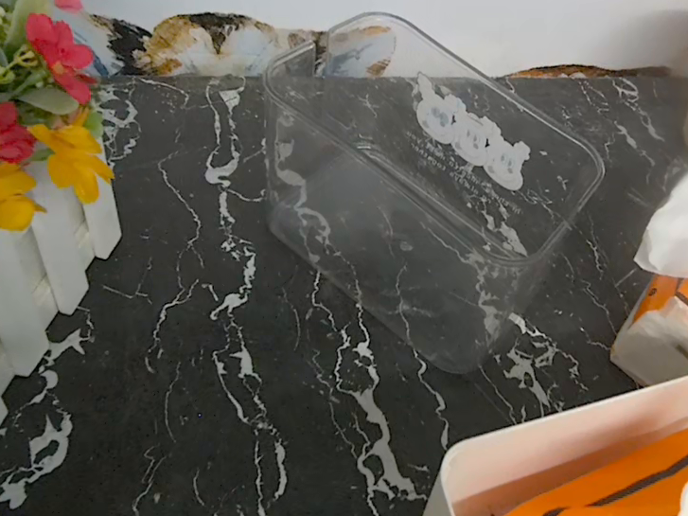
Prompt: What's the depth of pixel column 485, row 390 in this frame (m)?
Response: 0.379 m

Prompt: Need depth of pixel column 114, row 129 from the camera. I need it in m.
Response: 0.476 m

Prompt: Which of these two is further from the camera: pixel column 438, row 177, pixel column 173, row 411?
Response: Pixel column 438, row 177

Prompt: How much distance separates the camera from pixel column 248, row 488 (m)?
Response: 0.338 m

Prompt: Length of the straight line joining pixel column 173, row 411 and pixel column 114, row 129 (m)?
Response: 0.206 m

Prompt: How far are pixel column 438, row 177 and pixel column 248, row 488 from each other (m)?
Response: 0.234 m

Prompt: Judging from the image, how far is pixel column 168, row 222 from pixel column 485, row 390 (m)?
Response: 0.219 m

